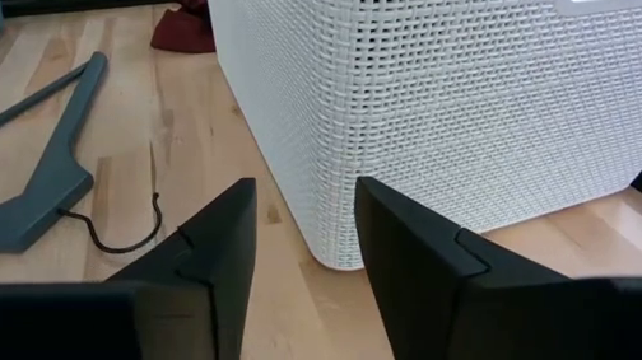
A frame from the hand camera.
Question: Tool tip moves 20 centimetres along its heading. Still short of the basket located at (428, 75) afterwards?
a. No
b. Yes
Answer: a. No

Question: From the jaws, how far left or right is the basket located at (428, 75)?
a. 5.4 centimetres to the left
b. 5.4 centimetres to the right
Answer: b. 5.4 centimetres to the right

